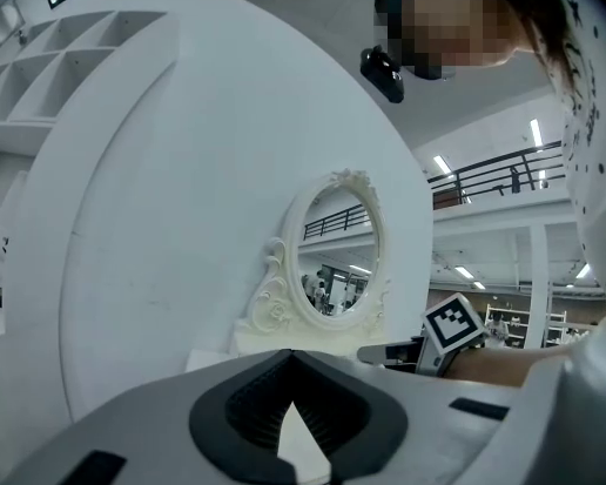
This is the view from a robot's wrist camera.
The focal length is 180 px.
what is distance of point column 231, row 116 to the camera
No need to be exact.
Answer:
About 61 centimeters
How much deeper does point column 270, row 213 sit in the image than point column 207, row 253? No need to be exact.
Answer:
About 12 centimeters
Estimate how far from the lens point column 200, row 258 is. No need to be exact.
Answer:
About 51 centimeters
which one is more distant point column 411, row 136 or point column 141, row 210
Answer:
Point column 411, row 136
Tell me the distance from the camera to point column 146, row 370. No need to be exact.
Answer:
About 36 centimeters
Report the point-to-point distance between point column 141, row 210 and point column 270, row 213. No need to be exact.
Answer:
About 44 centimeters
